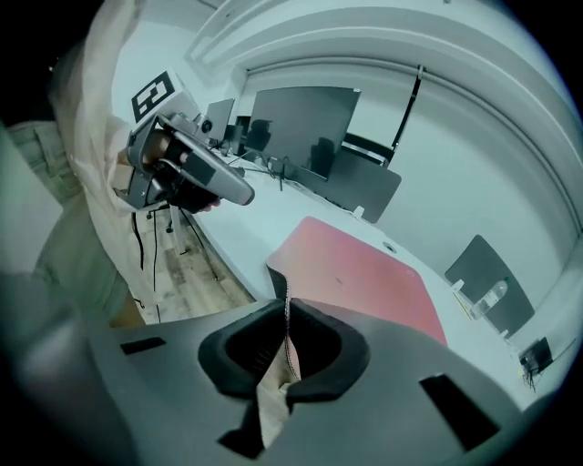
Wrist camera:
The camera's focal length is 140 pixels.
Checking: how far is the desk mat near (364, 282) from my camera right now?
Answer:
9.8in.
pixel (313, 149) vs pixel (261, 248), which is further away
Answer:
Pixel (313, 149).
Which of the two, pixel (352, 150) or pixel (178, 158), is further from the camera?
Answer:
Pixel (352, 150).
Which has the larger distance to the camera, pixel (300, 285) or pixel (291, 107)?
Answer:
Pixel (291, 107).
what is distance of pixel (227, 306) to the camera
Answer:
31.2in.
